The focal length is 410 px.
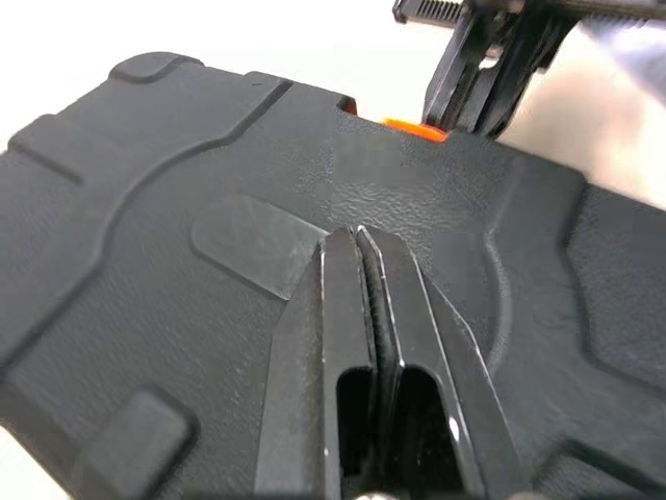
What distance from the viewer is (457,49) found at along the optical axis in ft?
0.550

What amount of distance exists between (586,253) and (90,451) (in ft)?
0.506

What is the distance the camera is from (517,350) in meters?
0.108

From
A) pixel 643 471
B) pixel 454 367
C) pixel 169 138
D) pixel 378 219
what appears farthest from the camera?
pixel 169 138

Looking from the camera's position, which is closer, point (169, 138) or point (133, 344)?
point (133, 344)

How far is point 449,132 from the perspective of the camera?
16.5 cm

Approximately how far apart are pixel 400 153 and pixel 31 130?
6.66 inches

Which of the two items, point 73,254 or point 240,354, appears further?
point 73,254

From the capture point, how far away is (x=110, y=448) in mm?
105

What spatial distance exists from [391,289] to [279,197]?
0.092m

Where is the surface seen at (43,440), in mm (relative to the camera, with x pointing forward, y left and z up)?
(112, 81, -54)

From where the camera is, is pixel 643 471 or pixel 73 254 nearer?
pixel 643 471

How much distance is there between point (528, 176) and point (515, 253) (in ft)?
0.118

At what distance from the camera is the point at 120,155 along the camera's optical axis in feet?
0.567

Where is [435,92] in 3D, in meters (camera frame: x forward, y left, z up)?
(0.172, -0.043, 0.066)

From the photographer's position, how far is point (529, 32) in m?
0.157

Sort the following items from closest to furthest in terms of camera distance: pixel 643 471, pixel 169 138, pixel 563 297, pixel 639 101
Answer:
pixel 643 471 < pixel 563 297 < pixel 169 138 < pixel 639 101

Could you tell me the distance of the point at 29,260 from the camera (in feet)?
0.472

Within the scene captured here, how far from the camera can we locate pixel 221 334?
11.9cm

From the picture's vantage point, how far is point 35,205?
161 mm

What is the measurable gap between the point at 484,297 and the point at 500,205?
0.038 meters

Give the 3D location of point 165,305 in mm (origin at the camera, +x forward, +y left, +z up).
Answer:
(127, 53, -19)

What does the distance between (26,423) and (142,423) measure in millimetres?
38
